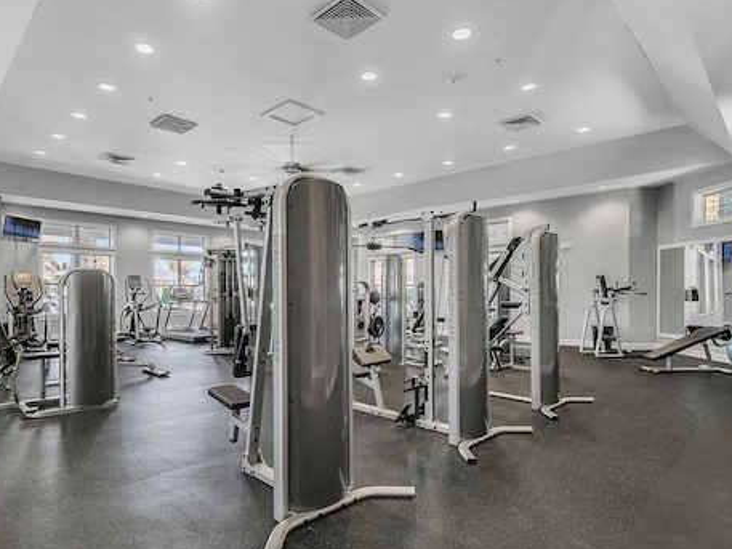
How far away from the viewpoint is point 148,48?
14.4ft

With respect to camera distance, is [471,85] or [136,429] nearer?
[136,429]

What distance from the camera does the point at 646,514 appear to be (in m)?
2.35

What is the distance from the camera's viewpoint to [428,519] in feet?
7.26

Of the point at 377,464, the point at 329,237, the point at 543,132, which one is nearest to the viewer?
the point at 329,237

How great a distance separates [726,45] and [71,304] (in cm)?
664

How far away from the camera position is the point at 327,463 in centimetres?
220

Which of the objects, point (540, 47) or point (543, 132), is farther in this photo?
point (543, 132)

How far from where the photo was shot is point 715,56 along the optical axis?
4383 mm

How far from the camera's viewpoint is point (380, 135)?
23.8 ft

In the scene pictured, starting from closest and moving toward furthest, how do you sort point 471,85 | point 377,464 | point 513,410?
point 377,464 < point 513,410 < point 471,85

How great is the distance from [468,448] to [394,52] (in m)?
3.97

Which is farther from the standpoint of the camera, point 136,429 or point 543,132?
point 543,132

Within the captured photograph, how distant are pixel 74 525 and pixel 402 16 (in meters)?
4.53

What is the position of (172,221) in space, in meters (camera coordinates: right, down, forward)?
(-5.54, -1.48, 11.80)

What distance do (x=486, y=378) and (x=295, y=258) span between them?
2.06 m

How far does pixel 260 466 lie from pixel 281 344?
1101mm

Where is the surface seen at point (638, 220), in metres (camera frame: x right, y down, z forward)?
(5.38, -1.05, 8.91)

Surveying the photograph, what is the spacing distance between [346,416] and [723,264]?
8624mm

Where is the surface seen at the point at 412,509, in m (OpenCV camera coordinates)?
(0.25, 1.31, 2.31)

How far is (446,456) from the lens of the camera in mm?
3083

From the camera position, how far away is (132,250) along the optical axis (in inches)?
436

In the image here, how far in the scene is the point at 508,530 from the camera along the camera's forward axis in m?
2.13
